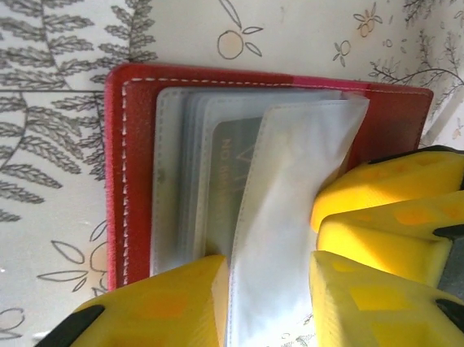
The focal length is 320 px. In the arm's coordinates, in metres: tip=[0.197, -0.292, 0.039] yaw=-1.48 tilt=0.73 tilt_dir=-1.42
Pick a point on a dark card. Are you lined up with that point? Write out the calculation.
Dark card: at (231, 152)
Where the gripper would land if lowered straight down: (232, 238)
Gap right in the image ≈ 0.001 m
Gap up in the image ≈ 0.032 m
Image right, in the arm's axes = (cos(yaw), sin(yaw)) = (cos(-1.48), sin(-1.48)) = (0.091, -0.996)
Image up, in the arm's axes = (-sin(yaw), cos(yaw)) = (0.996, 0.091)
Move = gap right × image right + gap up × image up = 0.001 × (0.091, -0.996) + 0.032 × (0.996, 0.091) = (0.032, 0.002) m
Goal = tip + move = (0.197, -0.292) + (0.032, 0.002) = (0.229, -0.290) m
Length of the move = √(0.032² + 0.002²) = 0.032 m
Lined up (within 0.02 m)? 0.032 ≥ 0.02, so no
